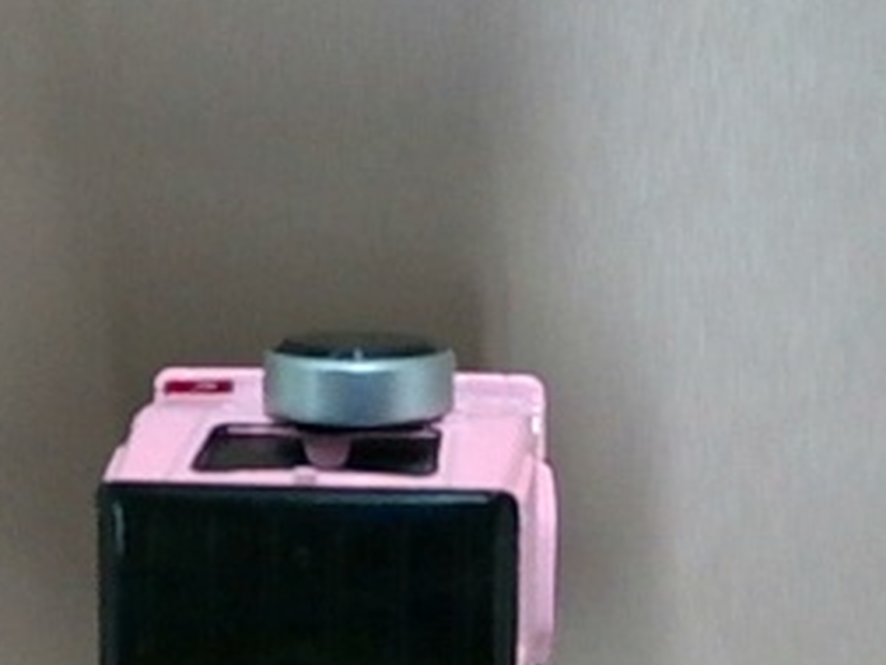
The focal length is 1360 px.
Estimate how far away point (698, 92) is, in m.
0.19
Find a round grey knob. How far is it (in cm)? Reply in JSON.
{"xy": [358, 379], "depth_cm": 13.9}
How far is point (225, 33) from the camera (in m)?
0.19
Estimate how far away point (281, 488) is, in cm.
13.0
